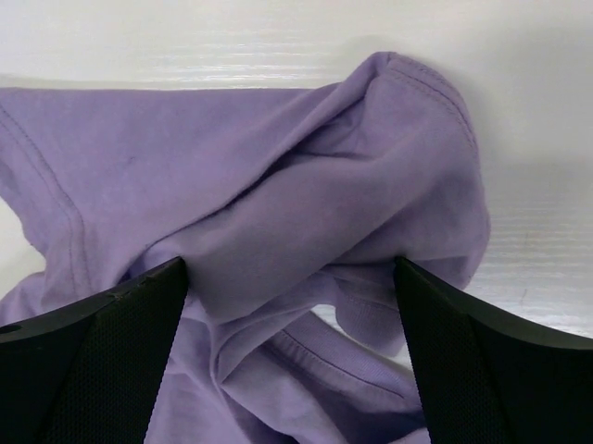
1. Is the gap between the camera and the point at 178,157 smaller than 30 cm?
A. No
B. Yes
B. Yes
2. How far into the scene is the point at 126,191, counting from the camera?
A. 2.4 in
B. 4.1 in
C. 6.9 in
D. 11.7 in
C. 6.9 in
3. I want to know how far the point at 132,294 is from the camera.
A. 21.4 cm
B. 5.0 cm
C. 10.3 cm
C. 10.3 cm
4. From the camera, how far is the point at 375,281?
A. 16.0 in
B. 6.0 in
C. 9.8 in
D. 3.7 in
B. 6.0 in
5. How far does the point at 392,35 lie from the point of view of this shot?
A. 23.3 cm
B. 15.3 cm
B. 15.3 cm
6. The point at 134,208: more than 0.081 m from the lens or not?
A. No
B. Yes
B. Yes
